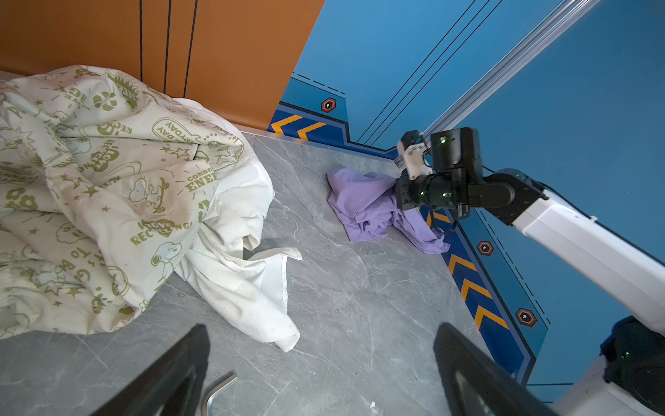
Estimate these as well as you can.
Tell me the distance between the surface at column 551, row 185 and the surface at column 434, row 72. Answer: 42.5 centimetres
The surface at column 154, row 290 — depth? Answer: 25.2 centimetres
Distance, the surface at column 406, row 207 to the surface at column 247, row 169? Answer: 32.5 centimetres
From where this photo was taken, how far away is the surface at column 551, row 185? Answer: 62.3 centimetres
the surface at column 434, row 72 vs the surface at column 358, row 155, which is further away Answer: the surface at column 358, row 155
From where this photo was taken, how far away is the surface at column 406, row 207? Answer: 48.8 centimetres
